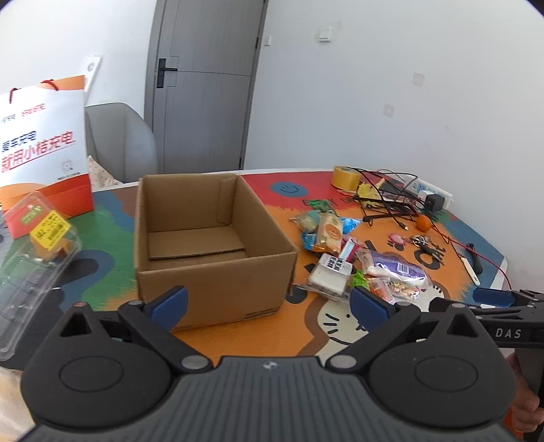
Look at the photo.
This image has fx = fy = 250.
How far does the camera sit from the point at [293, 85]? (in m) 1.44 m
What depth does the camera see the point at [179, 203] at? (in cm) 38 cm
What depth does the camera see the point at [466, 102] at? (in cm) 59 cm
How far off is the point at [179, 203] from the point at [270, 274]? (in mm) 212 mm
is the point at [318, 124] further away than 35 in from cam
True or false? true
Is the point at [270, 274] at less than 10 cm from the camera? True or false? false
